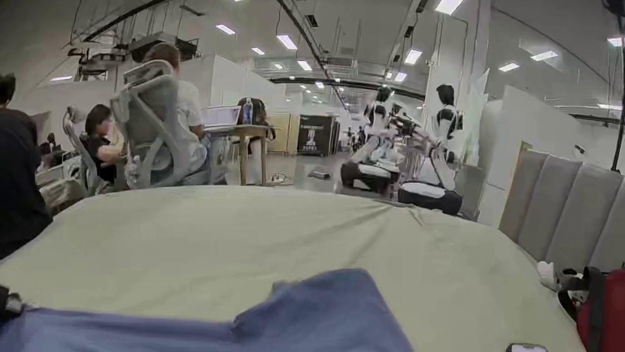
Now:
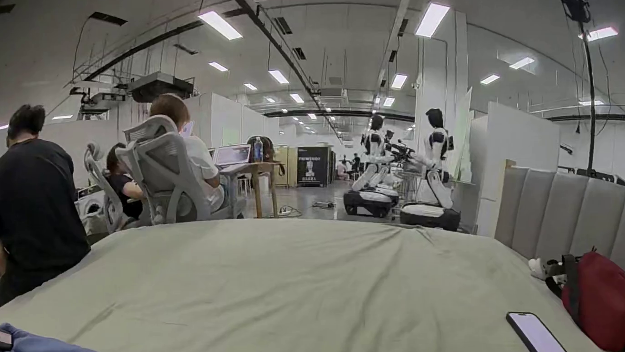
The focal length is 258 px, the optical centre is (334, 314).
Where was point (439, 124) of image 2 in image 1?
[450, 101]
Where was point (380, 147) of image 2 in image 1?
[384, 120]
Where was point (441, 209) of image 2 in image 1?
[442, 190]
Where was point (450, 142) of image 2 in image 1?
[459, 121]
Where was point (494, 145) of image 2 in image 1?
[506, 131]
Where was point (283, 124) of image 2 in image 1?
[289, 92]
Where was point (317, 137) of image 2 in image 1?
[322, 107]
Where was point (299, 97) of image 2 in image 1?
[307, 64]
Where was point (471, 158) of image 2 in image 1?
[480, 141]
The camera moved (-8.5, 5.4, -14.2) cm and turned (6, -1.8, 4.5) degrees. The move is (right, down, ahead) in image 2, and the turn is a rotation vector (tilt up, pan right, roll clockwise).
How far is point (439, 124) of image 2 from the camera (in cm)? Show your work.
Same point in image 1: (450, 101)
Lens distortion: too large to triangulate
Depth ≈ 225.1 cm
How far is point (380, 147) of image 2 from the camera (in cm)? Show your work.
Same point in image 1: (384, 120)
Lens distortion: too large to triangulate
Depth ≈ 308.8 cm
